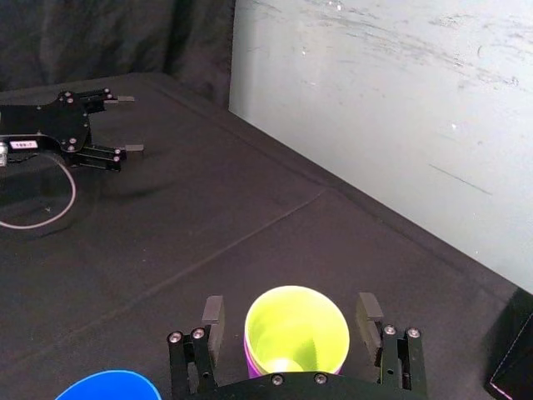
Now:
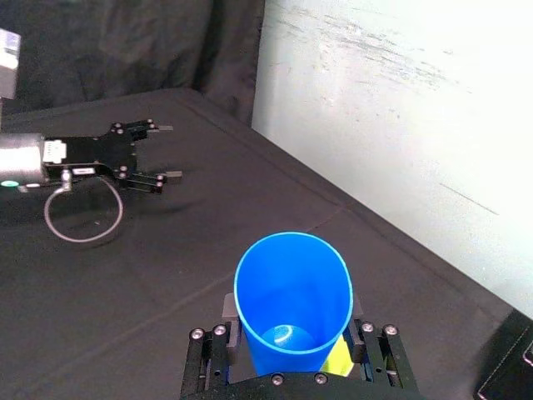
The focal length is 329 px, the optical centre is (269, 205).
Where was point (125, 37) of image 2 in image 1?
[86, 13]
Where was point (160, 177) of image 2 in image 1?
[117, 151]
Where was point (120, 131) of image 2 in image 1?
[70, 100]
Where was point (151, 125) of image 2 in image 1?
[109, 95]
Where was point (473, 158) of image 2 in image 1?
[463, 135]
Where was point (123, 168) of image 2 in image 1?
[73, 141]
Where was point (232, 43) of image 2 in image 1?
[206, 24]
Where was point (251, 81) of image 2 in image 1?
[226, 65]
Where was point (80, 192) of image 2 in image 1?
[29, 177]
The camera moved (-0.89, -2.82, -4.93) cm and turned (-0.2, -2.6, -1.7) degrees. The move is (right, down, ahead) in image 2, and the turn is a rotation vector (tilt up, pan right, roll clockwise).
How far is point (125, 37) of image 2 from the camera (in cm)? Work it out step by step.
Match in image 1: (86, 13)
Lens distortion: small
With the camera's turn undone = (86, 13) rotated by (0.2, 2.6, 1.7) degrees = (110, 11)
Disparity in y = 11 - 37 = -26 px
Pixels from centre = 11 - 205 = -194 px
Depth = (focal length · move down - pixels from centre · move ahead) / disparity = (329 · (-2.82) - (-194) · (-4.93)) / (-26) = (-927.78 - 956.42) / (-26) = -1884.2 / (-26) = 72.5 cm
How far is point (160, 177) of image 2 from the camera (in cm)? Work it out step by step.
Match in image 1: (117, 151)
Lens distortion: small
With the camera's turn undone = (117, 151) rotated by (0.2, 2.6, 1.7) degrees = (136, 147)
Disparity in y = 147 - 177 = -30 px
Pixels from centre = 147 - 205 = -58 px
Depth = (focal length · move down - pixels from centre · move ahead) / disparity = (329 · (-2.82) - (-58) · (-4.93)) / (-30) = (-927.78 - 285.94) / (-30) = -1213.72 / (-30) = 40.5 cm
